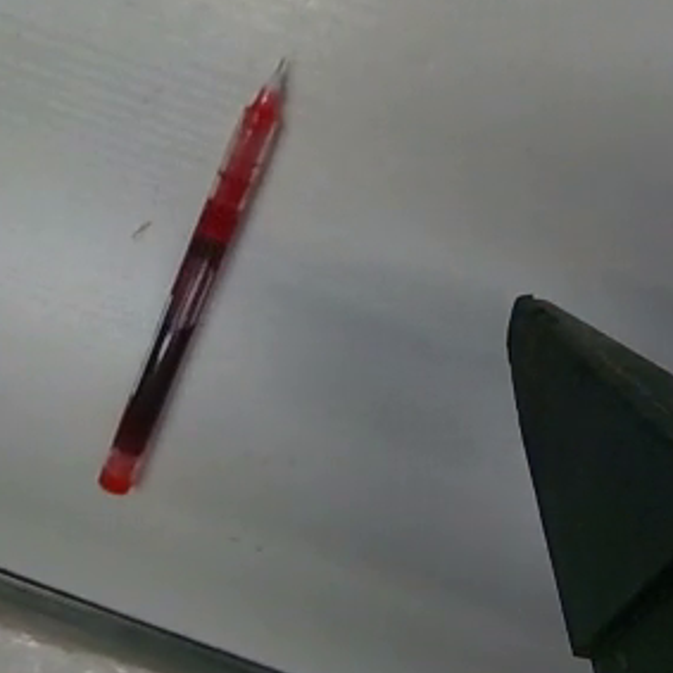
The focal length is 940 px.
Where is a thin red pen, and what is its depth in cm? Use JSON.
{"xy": [198, 281], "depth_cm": 23.9}
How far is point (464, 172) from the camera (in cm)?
22.7
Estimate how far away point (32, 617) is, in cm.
26.5
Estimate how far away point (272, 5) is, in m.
0.23
